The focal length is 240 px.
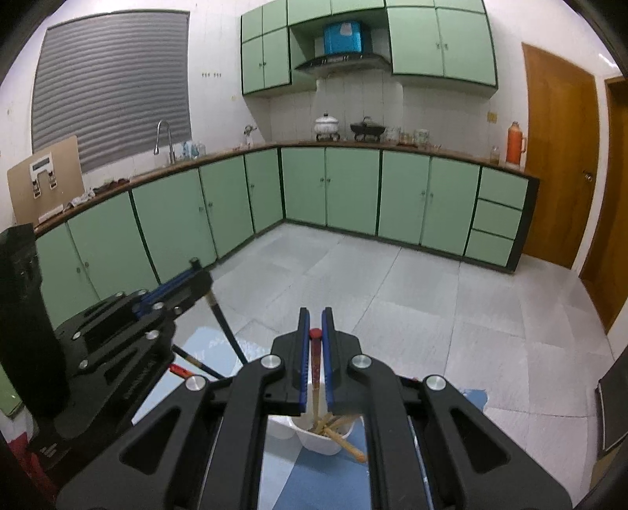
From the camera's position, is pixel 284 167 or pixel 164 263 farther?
pixel 284 167

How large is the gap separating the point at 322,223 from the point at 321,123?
3.024 feet

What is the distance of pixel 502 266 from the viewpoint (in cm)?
143.2

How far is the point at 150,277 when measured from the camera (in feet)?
4.203

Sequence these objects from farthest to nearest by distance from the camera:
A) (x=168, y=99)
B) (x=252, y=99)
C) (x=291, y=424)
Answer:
(x=252, y=99), (x=168, y=99), (x=291, y=424)

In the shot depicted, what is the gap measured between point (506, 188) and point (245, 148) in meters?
2.000

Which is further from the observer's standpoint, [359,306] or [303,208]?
[303,208]

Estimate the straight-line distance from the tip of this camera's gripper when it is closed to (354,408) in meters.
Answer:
0.065

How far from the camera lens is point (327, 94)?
6.695 feet

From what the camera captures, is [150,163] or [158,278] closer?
[158,278]

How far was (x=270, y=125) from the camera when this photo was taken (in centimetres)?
253.5

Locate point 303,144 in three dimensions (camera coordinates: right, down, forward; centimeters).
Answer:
(-8.9, -95.1, 188.7)

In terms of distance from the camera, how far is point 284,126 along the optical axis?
246.3 cm

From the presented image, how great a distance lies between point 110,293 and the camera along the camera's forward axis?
1034mm

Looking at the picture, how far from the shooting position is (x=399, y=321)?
3.871 ft

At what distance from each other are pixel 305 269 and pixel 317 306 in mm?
381

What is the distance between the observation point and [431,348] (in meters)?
1.004

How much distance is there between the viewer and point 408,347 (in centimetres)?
103.1

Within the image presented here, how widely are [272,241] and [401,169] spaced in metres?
1.203

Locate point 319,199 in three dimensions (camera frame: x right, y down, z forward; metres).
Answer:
(0.042, -0.498, 2.076)

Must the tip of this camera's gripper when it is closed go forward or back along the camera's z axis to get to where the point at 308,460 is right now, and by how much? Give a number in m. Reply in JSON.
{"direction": "forward", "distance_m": 0.131}

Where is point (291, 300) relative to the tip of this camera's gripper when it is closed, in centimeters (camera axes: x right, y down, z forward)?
(-13.3, 21.9, 124.9)

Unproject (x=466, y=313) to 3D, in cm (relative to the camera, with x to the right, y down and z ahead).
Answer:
(87.9, 33.0, 116.6)

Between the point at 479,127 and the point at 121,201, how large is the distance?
265.7 centimetres

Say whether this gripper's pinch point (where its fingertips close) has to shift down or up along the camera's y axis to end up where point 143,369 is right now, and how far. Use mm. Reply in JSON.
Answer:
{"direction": "down", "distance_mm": 17}

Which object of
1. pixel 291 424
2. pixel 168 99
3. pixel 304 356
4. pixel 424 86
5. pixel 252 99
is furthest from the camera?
pixel 252 99

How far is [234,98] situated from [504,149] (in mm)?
2594
